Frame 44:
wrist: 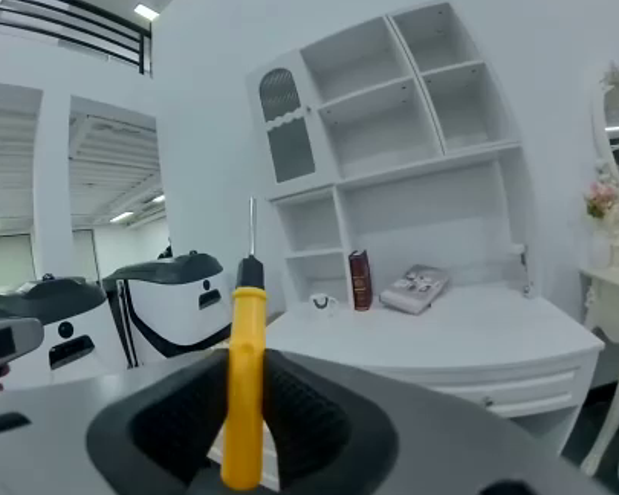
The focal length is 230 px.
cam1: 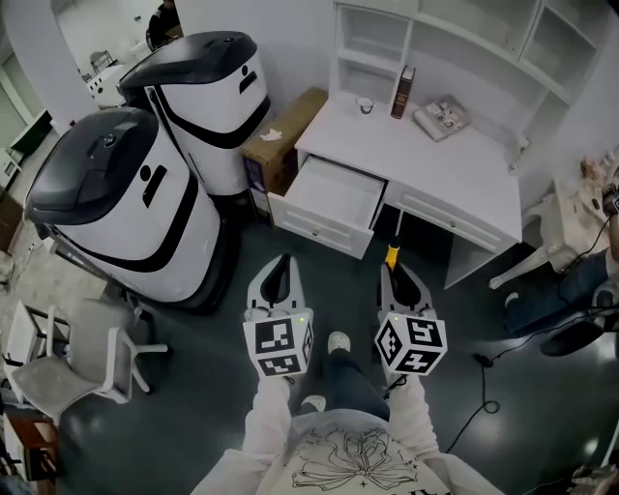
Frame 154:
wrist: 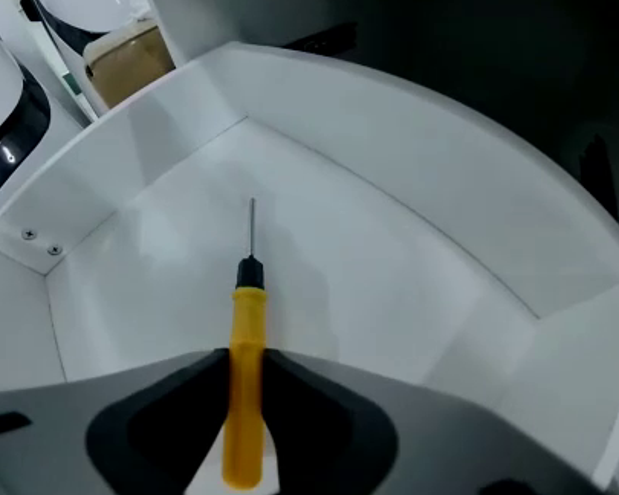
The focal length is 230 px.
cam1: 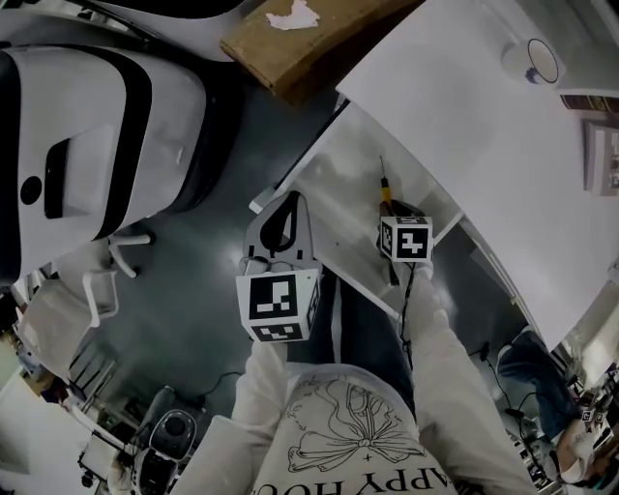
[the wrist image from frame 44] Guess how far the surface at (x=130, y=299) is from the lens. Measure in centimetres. The surface at (x=130, y=299) lies at roughly 87.2 cm from the camera.
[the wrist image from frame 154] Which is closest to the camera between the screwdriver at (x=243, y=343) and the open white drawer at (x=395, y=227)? Comparing the screwdriver at (x=243, y=343) and the open white drawer at (x=395, y=227), the smaller distance from the camera belongs to the screwdriver.
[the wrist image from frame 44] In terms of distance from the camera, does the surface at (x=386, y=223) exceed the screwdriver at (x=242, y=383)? yes
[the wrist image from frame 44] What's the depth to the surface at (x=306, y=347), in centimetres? The distance between the lens and the surface at (x=306, y=347) is 69.8 cm.
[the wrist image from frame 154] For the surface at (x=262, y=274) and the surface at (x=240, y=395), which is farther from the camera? As for the surface at (x=262, y=274) and the surface at (x=240, y=395), the farther away is the surface at (x=262, y=274).
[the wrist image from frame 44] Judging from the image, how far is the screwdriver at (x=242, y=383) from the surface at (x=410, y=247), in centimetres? A straight line from the screwdriver at (x=242, y=383) to the surface at (x=410, y=247) would be 108.0 cm long.
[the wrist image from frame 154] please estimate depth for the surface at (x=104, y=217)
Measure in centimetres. Seen from the camera, the surface at (x=104, y=217) lies at a depth of 16.5 cm.
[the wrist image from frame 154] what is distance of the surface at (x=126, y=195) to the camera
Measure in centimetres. The distance between the lens and the surface at (x=126, y=195) is 17.2 cm.
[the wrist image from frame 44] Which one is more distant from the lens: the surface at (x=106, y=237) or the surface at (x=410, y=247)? Comparing the surface at (x=106, y=237) with the surface at (x=410, y=247), the object at greater depth is the surface at (x=106, y=237).
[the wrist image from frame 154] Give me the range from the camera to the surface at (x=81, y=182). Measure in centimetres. As far as I can tell, the surface at (x=81, y=182) is 13.0 cm from the camera.
